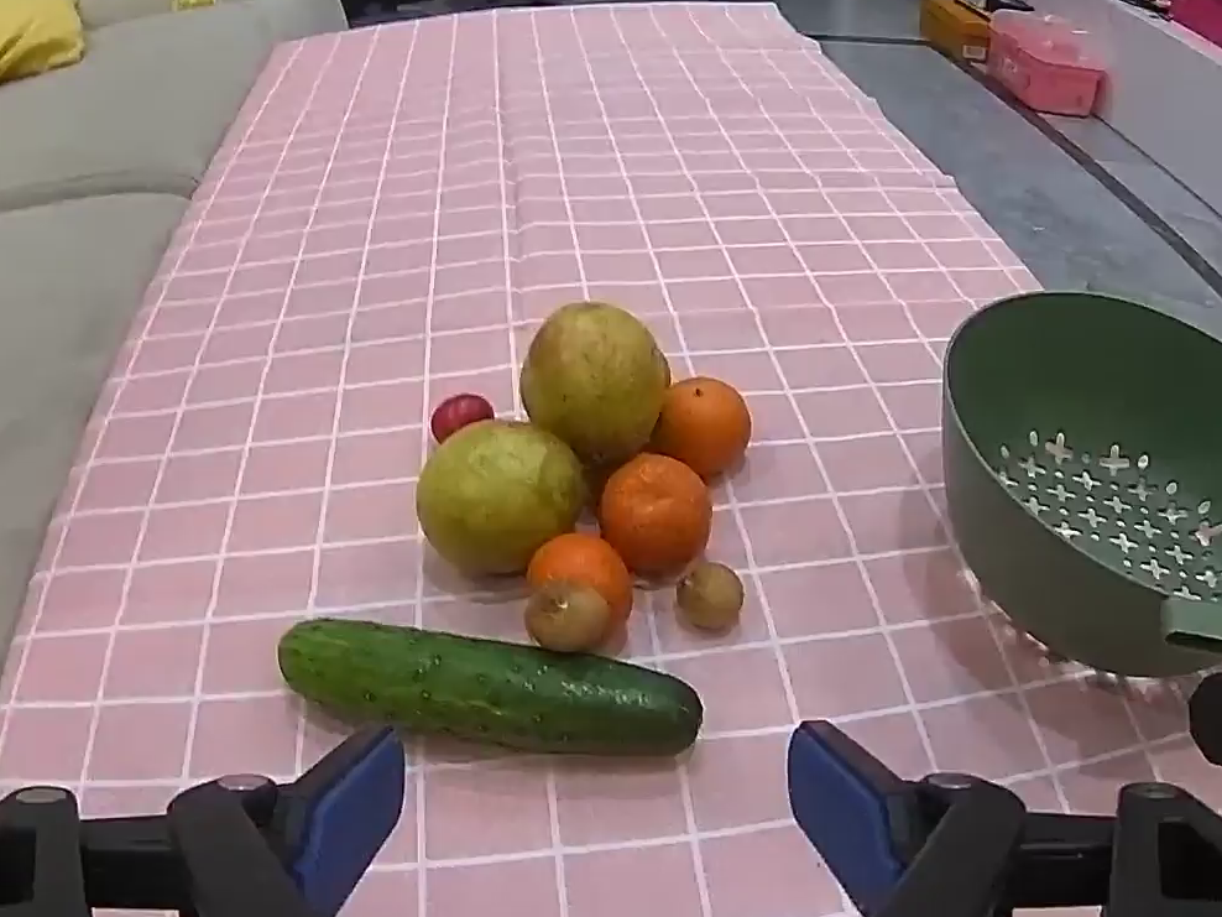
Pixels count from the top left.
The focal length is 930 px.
Prompt: Can you estimate how wide the green cucumber at (490,691) actually is?
Response: The green cucumber at (490,691): about 3.5 cm.

Prompt: Is the green colander bowl at (1143,501) nearer to the camera than the green cucumber at (490,691), or the other way round?
Response: The closer one is the green cucumber.

